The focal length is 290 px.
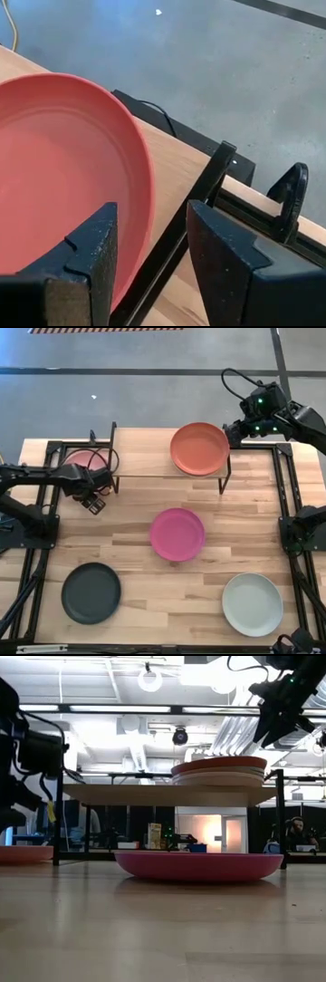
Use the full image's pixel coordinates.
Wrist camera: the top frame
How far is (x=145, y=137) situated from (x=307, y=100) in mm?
1363

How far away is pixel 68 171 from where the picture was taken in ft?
0.681

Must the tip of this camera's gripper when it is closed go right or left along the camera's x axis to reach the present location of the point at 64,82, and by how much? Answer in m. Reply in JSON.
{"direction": "left", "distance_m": 0.068}

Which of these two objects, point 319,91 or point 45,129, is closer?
point 45,129

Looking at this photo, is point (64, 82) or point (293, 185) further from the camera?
point (293, 185)

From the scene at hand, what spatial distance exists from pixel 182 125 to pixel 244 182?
0.235 m

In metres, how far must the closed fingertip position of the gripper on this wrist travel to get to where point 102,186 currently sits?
0.098

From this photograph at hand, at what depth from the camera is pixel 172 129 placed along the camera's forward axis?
2.752ft

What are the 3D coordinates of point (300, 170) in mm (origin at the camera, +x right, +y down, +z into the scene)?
(151, 9, 349)

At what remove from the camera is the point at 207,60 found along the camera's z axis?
5.061 feet

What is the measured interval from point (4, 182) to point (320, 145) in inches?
54.11

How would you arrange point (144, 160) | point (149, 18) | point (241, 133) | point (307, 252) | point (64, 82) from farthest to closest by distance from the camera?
point (149, 18) → point (241, 133) → point (307, 252) → point (64, 82) → point (144, 160)

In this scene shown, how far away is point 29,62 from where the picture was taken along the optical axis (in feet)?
0.970

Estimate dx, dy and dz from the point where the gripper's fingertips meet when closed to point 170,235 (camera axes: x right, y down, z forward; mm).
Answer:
(9, 30, 90)

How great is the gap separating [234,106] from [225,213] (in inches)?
44.73

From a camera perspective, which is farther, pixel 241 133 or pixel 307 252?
pixel 241 133

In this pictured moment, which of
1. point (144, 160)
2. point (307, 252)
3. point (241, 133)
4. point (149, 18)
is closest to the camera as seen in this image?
point (144, 160)

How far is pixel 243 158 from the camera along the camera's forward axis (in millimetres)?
805

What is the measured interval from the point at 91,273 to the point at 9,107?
0.200 metres

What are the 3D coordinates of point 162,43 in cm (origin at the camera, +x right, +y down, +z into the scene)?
(-0.7, -65.2, 160.7)

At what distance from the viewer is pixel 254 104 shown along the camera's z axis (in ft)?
4.697

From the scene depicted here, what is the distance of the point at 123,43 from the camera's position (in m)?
1.629

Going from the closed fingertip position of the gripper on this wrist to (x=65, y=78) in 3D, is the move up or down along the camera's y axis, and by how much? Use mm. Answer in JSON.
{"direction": "up", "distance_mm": 80}

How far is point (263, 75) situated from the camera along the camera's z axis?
1486mm

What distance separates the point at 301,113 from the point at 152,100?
2.220 ft

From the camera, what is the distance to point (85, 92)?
0.679ft

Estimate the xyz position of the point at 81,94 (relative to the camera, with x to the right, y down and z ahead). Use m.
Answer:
(-0.060, -0.050, 0.209)
